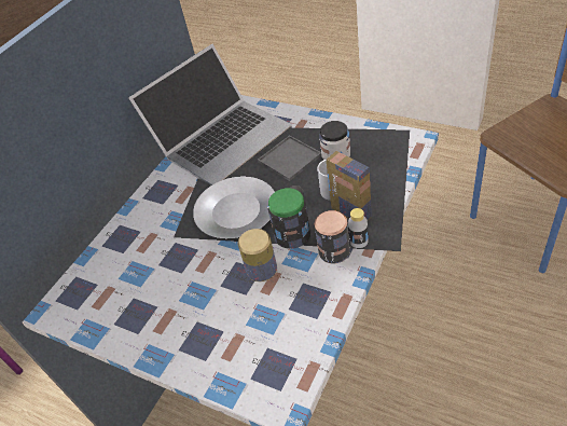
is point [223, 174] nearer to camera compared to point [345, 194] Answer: no
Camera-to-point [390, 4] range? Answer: 2.63 metres
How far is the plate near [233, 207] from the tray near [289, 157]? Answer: 0.23 metres
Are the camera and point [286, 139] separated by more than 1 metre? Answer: yes
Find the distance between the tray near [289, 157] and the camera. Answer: 1.61 metres
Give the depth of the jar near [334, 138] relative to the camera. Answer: 1.51 metres
